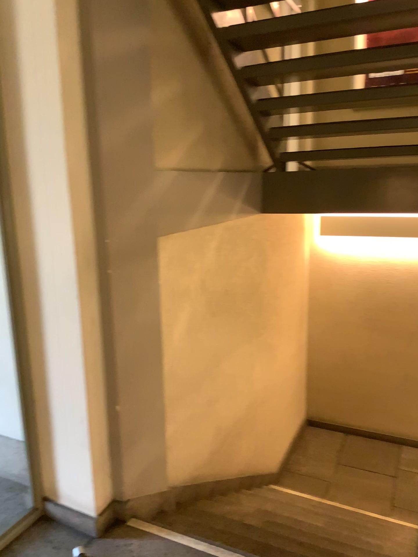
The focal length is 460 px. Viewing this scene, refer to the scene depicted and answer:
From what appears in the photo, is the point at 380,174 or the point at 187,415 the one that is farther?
the point at 380,174

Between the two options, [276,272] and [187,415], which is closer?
[187,415]

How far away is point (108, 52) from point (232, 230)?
196 cm

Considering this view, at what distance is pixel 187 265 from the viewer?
3.17 meters

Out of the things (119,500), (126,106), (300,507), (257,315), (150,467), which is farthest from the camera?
(257,315)

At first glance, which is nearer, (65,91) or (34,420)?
(65,91)

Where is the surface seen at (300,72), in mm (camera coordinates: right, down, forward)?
(583, -1267, 2922)

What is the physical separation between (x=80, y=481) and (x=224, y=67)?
2.69 m

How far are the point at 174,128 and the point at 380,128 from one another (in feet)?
5.12

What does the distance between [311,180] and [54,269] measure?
8.09 feet

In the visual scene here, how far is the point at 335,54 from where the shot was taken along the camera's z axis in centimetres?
279

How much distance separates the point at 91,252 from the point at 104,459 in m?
1.07

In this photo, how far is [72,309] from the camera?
2178 mm

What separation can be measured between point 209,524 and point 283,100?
279cm

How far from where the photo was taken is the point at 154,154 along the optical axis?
2.67 metres

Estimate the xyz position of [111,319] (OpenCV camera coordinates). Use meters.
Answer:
(-0.48, 0.24, 2.31)

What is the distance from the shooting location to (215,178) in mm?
3307

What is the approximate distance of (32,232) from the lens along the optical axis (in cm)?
215

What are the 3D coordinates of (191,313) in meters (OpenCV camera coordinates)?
(-0.12, 0.29, 3.29)

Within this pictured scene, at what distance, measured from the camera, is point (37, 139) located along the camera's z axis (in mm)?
2068

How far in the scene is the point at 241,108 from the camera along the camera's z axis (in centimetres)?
339

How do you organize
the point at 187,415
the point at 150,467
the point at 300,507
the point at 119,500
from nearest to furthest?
1. the point at 119,500
2. the point at 150,467
3. the point at 187,415
4. the point at 300,507

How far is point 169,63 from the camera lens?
275cm
